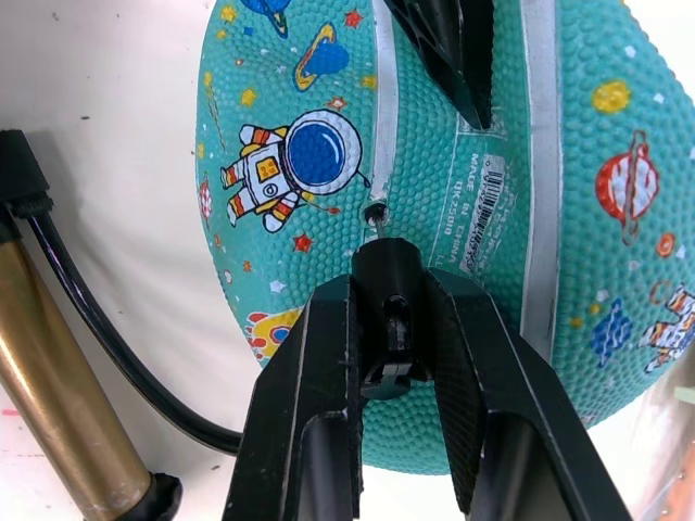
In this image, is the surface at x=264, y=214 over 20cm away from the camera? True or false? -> false
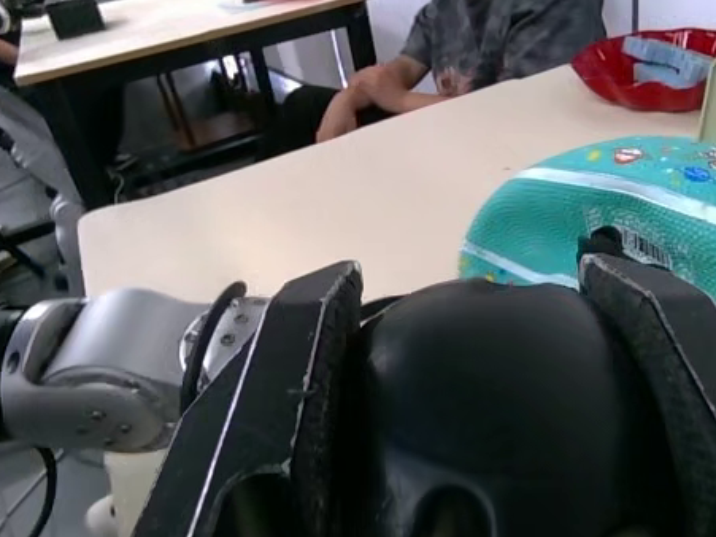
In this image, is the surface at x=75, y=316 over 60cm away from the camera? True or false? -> false
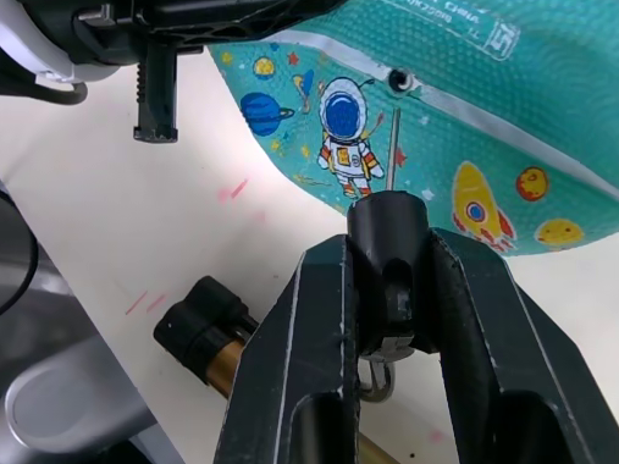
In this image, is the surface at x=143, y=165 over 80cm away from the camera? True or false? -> false
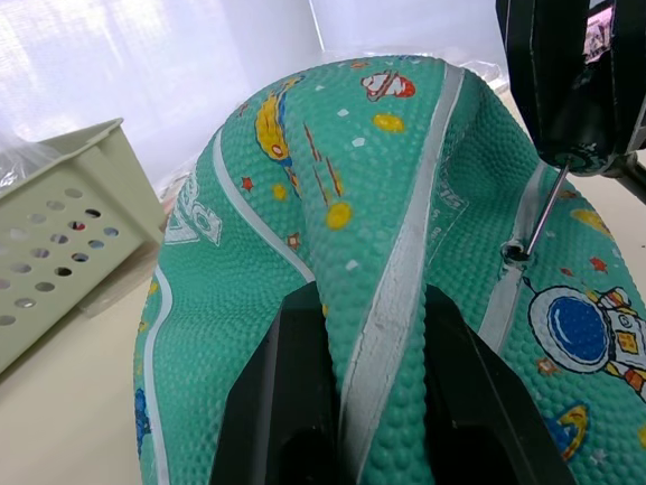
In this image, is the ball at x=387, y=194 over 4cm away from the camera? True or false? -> true
